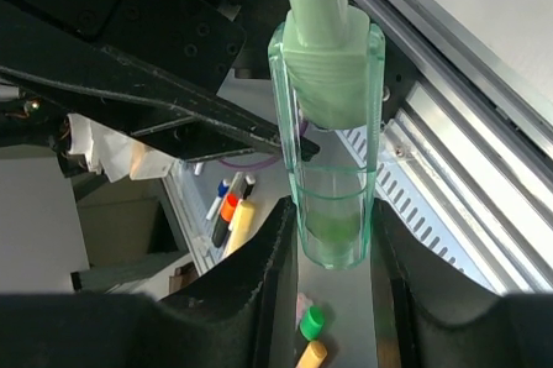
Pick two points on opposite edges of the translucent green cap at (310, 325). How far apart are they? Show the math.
Physical size ≈ 3.6 cm
Edge pixels: (305, 337), (319, 308)
Size in the image = √((319 − 305)² + (337 − 308)²) = 32 px
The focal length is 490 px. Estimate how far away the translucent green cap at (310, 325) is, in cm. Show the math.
Depth = focal length × physical size ÷ size in the image = 490 × 3.6 ÷ 32 = 55.1 cm
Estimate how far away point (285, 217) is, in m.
0.120
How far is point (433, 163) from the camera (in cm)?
40.4
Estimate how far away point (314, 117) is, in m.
0.119
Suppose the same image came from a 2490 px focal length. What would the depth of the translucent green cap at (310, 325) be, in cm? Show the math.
Depth = focal length × physical size ÷ size in the image = 2490 × 3.6 ÷ 32 = 280.1 cm
